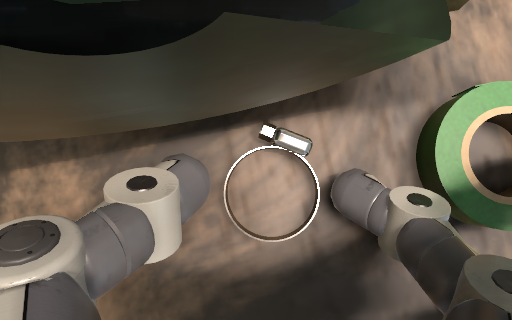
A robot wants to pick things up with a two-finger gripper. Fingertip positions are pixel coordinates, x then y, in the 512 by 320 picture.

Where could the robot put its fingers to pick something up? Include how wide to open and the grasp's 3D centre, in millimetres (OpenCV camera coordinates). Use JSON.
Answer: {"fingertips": [[270, 100], [279, 265]], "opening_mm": 75, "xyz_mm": [9, 10, 168]}

